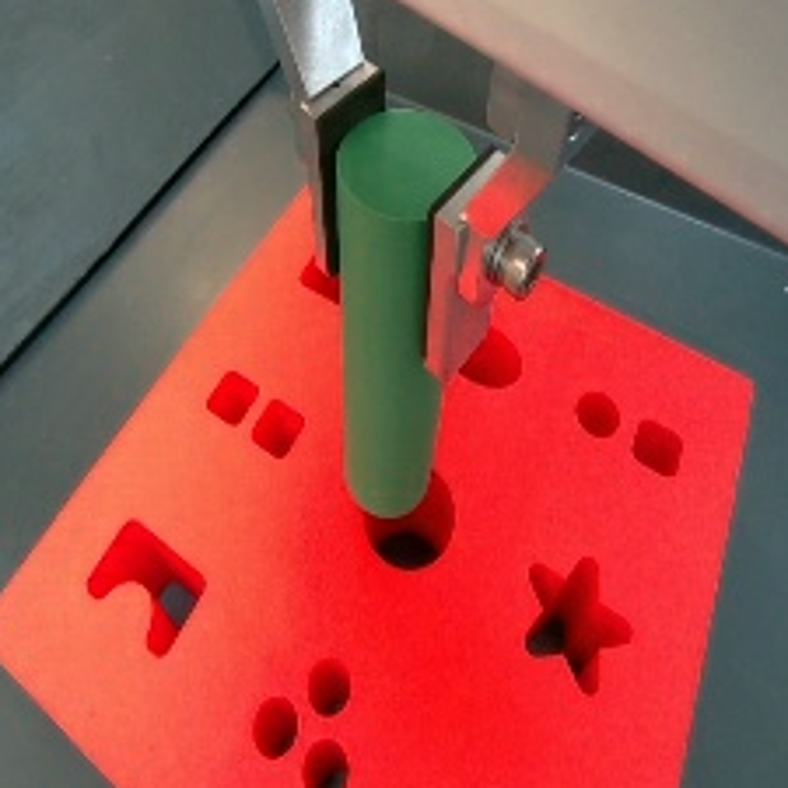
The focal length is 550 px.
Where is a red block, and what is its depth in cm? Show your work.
Position in the image: (253, 660)
Endpoints: (89, 475), (698, 673)
Span in the image = sqrt((698 - 89)^2 + (673 - 475)^2) = 640 px
True span ≈ 23.4 cm
Distance = focal length * true span / span in the image = 550 * 23.4 / 640 = 20.1 cm
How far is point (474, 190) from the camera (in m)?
0.112
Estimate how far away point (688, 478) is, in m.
0.214
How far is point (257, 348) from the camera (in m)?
0.249
